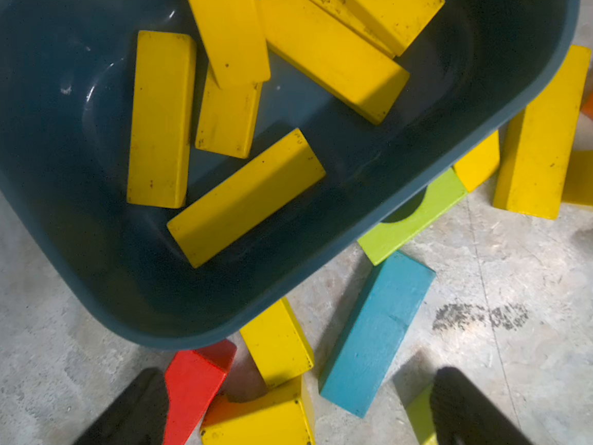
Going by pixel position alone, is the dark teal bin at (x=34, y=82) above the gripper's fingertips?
Yes.
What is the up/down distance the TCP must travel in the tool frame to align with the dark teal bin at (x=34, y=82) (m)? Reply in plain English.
In tool coordinates, the vertical delta from the gripper's pointing axis to the dark teal bin at (x=34, y=82) is 0.052 metres up.
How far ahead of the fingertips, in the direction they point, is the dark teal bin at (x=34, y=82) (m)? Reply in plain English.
Along the tool axis, the dark teal bin at (x=34, y=82) sits beyond the tool tip by 0.108 metres.
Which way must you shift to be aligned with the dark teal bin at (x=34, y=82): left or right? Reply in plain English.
The lateral correction needed for the dark teal bin at (x=34, y=82) is to the left.
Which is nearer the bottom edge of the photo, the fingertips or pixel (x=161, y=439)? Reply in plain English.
Pixel (x=161, y=439) is closer to the bottom edge than the fingertips.
